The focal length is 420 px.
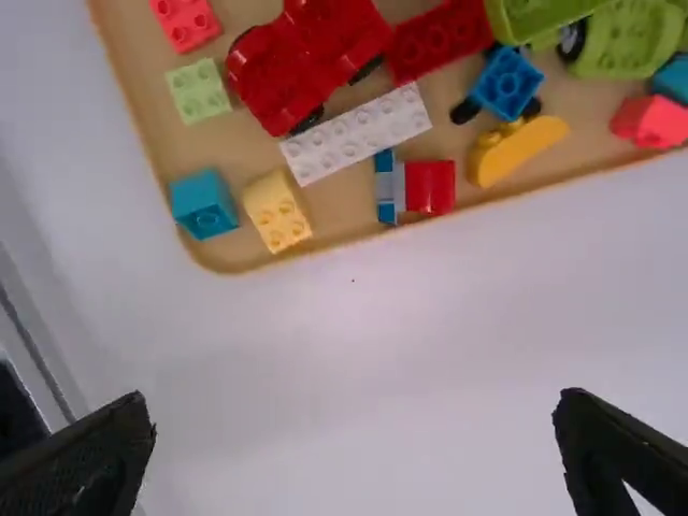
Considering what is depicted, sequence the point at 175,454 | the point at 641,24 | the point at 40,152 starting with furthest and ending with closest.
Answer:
the point at 175,454, the point at 40,152, the point at 641,24

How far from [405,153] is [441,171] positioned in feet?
0.12

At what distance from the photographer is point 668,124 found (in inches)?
10.38

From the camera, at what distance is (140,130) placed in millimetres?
280

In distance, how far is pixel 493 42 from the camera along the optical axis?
25.9 centimetres

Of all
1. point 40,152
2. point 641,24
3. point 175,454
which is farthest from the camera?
point 175,454

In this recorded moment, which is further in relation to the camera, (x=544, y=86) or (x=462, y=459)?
(x=462, y=459)

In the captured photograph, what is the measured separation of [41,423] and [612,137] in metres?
0.46

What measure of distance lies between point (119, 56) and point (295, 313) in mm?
213

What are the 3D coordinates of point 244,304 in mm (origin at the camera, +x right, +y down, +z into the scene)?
(-83, 33, 322)

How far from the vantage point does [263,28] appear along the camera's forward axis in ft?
0.82

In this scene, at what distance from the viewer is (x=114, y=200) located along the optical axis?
0.30 metres

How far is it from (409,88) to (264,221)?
0.428 ft

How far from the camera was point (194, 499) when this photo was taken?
36.4 centimetres

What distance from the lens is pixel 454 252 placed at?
31.6 cm

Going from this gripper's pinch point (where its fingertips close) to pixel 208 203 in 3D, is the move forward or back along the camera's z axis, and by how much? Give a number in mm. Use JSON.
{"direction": "forward", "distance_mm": 180}

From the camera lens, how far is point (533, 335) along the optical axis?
1.096 feet

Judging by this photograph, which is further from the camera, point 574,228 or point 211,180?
point 574,228

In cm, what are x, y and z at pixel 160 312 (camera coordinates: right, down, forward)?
(-14.8, 3.9, 32.2)

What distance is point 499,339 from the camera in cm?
33.4

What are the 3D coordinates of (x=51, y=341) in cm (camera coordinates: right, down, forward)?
(-23.6, 6.2, 32.4)

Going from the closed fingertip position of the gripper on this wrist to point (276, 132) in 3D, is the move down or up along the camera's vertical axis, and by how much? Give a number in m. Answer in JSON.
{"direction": "up", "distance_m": 0.117}

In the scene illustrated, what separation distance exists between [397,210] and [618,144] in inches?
6.52

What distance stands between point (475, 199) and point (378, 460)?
232 mm

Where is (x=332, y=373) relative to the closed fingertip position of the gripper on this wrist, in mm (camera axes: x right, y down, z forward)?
(-17, 55, 243)

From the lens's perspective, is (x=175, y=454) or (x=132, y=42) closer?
(x=132, y=42)

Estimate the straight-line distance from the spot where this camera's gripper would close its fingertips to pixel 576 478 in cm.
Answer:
4.8
